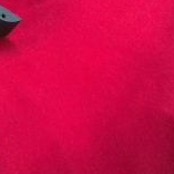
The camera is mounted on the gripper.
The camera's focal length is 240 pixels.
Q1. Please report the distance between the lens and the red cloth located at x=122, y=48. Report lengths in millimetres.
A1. 151

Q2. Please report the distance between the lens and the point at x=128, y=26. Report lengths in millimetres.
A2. 163

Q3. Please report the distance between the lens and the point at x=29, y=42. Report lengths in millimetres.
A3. 158

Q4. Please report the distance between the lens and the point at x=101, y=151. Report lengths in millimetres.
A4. 105

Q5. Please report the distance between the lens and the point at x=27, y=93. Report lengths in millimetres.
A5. 128

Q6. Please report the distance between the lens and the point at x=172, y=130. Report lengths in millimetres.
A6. 112

